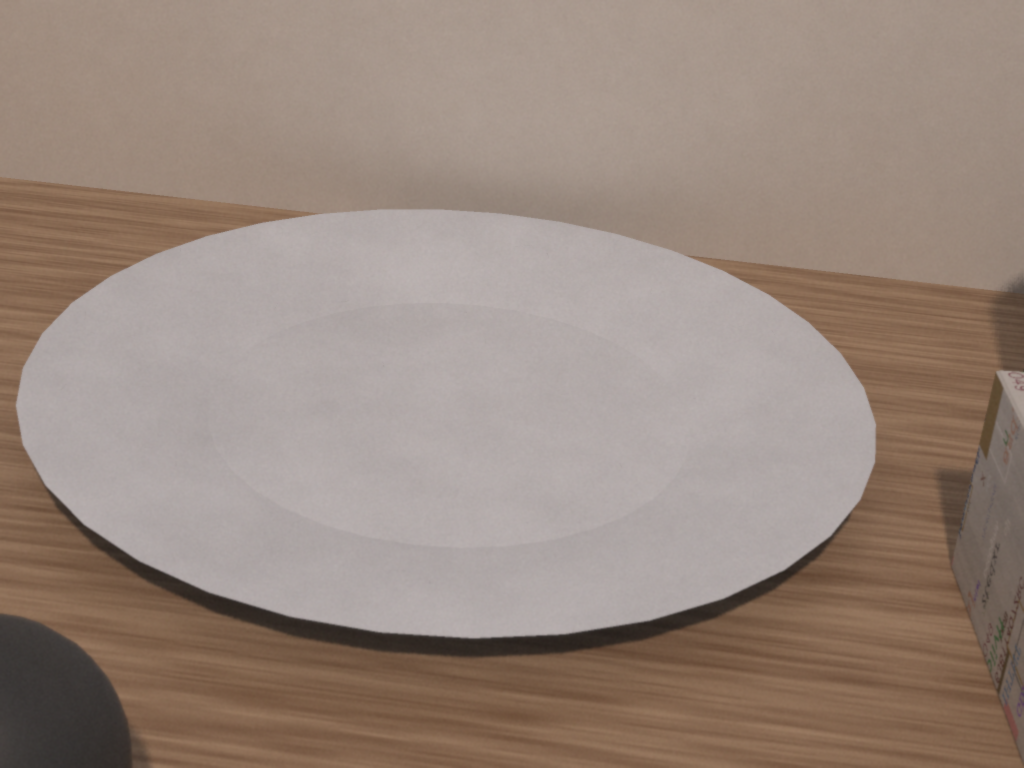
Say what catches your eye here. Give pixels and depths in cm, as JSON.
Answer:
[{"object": "plate", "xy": [446, 423], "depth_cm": 51.9}]

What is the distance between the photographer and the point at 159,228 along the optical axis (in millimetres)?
637

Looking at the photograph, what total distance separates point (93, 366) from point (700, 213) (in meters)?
0.238

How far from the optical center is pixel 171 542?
1.437 ft

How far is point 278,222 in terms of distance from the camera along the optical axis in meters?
0.612

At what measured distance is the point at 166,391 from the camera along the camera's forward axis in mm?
517

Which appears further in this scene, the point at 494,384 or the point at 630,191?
the point at 630,191

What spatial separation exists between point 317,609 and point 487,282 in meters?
0.207

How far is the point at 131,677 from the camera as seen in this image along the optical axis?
41.2 cm

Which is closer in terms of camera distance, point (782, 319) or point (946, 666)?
point (946, 666)

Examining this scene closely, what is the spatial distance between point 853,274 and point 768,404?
0.435ft

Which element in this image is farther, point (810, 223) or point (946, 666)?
point (810, 223)

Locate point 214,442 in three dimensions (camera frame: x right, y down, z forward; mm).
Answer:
(-87, 17, 500)

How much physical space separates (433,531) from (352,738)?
0.271ft

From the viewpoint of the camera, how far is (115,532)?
438mm

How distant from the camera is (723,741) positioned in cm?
40.6

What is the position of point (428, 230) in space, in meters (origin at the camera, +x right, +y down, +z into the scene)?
(-0.030, -0.055, 0.619)

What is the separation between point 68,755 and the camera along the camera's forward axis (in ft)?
1.051
